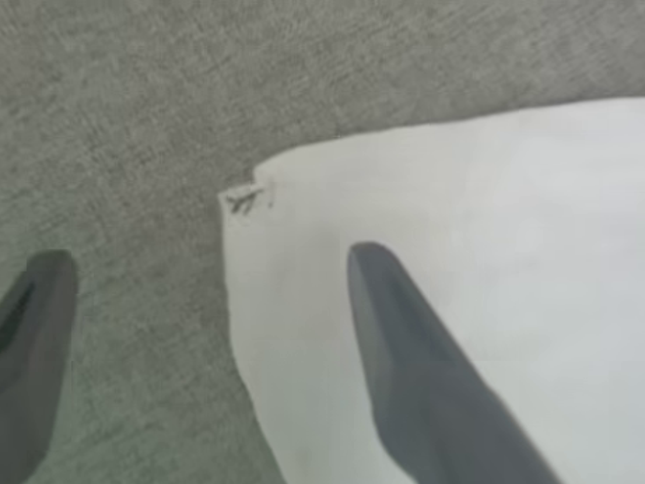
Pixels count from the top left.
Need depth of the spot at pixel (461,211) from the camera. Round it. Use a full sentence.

The distance between the lens and the spot at pixel (461,211) is 13 cm.

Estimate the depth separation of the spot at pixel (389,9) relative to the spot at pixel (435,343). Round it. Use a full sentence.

Along the depth axis, the spot at pixel (389,9) lies beyond the spot at pixel (435,343) by 5 cm.

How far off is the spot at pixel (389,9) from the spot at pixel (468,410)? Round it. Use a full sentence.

Measured point to point, the spot at pixel (468,410) and the spot at pixel (389,9) are 8 cm apart.

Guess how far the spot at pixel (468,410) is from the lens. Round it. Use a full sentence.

Measured from the camera, the spot at pixel (468,410) is 8 cm away.

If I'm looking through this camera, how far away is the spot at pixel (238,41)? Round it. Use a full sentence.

Along the camera's viewing axis, the spot at pixel (238,41) is 13 cm out.

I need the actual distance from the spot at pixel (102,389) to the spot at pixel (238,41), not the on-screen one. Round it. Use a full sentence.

Measured point to point, the spot at pixel (102,389) and the spot at pixel (238,41) are 7 cm apart.

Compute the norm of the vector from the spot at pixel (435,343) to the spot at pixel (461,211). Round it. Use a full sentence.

The direct distance between the spot at pixel (435,343) and the spot at pixel (461,211) works out to 5 cm.

